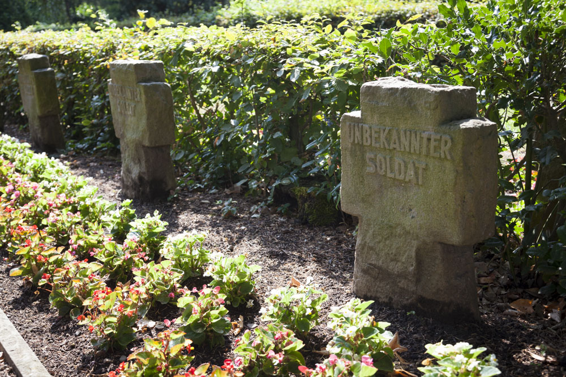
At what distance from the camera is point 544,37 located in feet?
9.27

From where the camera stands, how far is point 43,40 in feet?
28.6

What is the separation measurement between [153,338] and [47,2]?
26.3m

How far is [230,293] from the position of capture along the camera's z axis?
3.17 meters

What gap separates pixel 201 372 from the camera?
93.3 inches

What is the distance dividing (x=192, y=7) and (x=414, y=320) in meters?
23.1

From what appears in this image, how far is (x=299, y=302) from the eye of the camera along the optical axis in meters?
3.04

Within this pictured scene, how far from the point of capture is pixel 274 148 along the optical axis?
474 cm

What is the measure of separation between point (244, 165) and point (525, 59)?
2843 millimetres

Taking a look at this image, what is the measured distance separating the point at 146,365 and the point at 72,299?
1.02m

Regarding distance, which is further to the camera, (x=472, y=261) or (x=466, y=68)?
(x=466, y=68)

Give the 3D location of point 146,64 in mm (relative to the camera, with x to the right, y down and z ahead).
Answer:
(-1257, -1150, 4992)

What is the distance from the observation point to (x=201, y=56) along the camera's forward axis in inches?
219

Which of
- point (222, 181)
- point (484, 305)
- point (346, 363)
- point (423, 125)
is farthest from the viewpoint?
point (222, 181)

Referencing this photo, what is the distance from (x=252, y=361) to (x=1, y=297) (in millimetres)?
2093

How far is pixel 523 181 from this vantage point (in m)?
4.49

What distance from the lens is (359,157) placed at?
299 cm

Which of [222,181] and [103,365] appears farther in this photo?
[222,181]

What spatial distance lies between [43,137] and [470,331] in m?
6.76

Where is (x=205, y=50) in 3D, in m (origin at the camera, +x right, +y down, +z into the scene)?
(-0.79, -1.41, 5.49)

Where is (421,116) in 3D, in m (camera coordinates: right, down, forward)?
(0.68, -0.35, 2.63)

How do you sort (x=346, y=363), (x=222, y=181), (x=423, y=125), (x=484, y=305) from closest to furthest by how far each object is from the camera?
(x=346, y=363)
(x=423, y=125)
(x=484, y=305)
(x=222, y=181)
